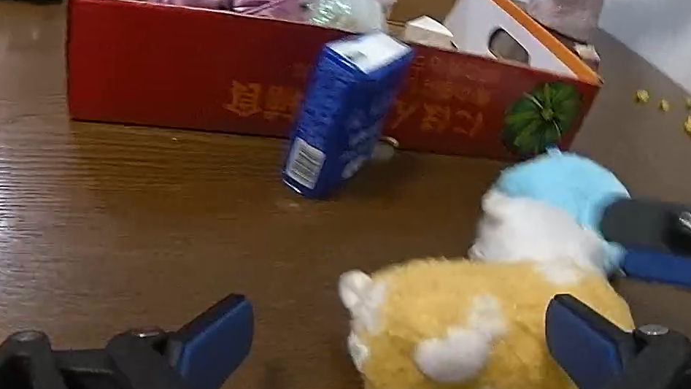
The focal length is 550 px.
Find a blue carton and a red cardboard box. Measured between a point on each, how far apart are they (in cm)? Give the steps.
Blue carton: pixel (343, 118), depth ≈ 24.3 cm
Red cardboard box: pixel (184, 75), depth ≈ 25.6 cm
Difference across the image ≈ 8.6 cm
Depth difference = 25.6 - 24.3 = 1.3 cm
Straight-line distance = sqrt(difference across the image^2 + depth difference^2) = sqrt(8.6^2 + 1.3^2) = 8.7 cm
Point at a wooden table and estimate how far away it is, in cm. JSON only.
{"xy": [3, 207], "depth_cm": 18.9}
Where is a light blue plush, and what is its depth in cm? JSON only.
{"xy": [558, 182], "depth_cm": 29.3}
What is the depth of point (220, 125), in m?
0.282
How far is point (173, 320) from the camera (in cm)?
18.2
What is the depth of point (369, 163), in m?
0.311
